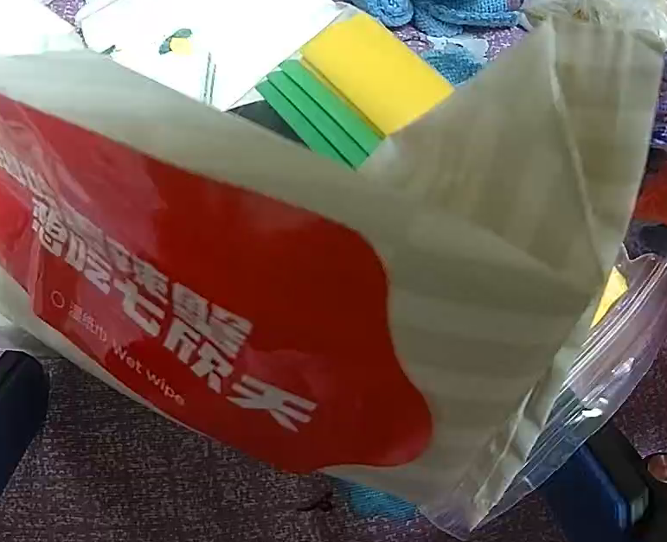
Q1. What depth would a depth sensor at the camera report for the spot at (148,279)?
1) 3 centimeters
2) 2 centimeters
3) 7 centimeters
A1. 3

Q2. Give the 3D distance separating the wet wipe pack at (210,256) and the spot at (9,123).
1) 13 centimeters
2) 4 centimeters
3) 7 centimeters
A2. 2

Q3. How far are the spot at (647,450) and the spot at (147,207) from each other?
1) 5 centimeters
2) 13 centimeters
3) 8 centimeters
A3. 2

